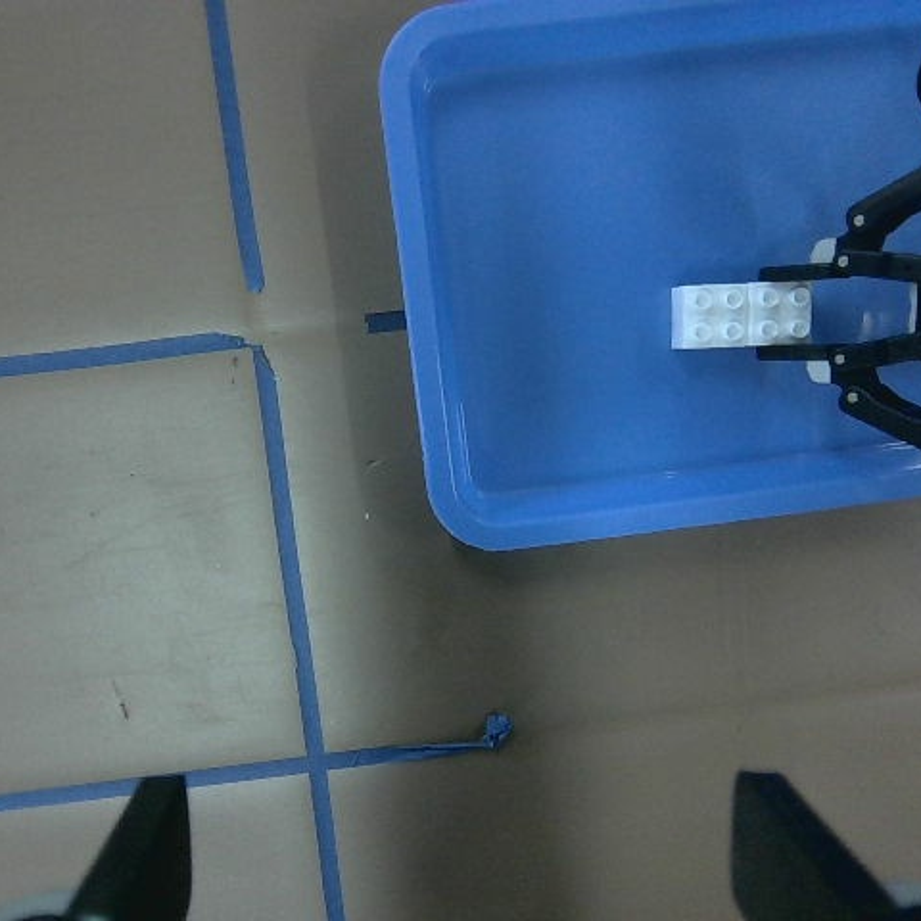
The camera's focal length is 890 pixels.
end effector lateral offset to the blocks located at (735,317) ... right by 15.8 centimetres
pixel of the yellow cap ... no yellow cap in view
